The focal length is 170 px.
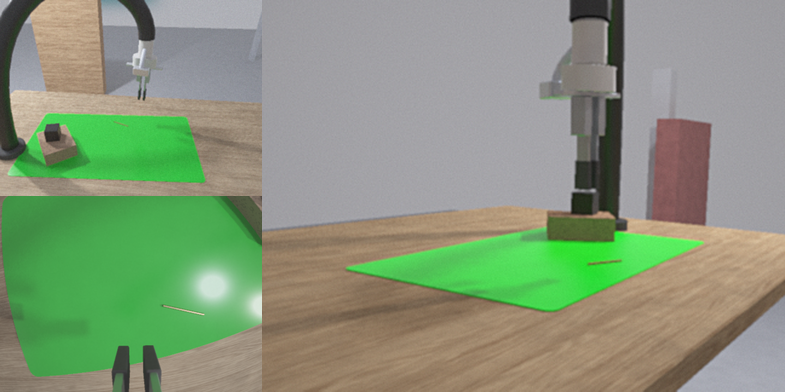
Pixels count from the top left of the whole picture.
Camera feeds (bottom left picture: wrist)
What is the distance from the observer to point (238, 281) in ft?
0.774

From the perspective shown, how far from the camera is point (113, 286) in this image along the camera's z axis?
231 mm

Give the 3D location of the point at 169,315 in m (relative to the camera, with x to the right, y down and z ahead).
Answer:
(0.054, 0.030, 0.235)

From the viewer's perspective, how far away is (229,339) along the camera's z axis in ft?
0.793

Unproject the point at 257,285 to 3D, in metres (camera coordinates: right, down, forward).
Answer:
(0.216, -0.015, 0.237)

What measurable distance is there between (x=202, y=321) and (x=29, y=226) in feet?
1.007

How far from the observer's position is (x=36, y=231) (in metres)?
0.225

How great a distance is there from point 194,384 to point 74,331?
0.211m

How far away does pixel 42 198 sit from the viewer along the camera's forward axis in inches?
8.74

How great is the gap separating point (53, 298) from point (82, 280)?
51 mm

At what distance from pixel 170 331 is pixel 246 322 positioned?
137 millimetres

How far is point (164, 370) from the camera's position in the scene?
241 mm

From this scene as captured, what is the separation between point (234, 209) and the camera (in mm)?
230

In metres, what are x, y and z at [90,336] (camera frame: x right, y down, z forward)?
(-0.057, 0.061, 0.234)

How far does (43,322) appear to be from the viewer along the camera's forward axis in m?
0.231

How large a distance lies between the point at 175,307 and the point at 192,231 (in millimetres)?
117

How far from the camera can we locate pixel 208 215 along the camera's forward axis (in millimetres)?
230
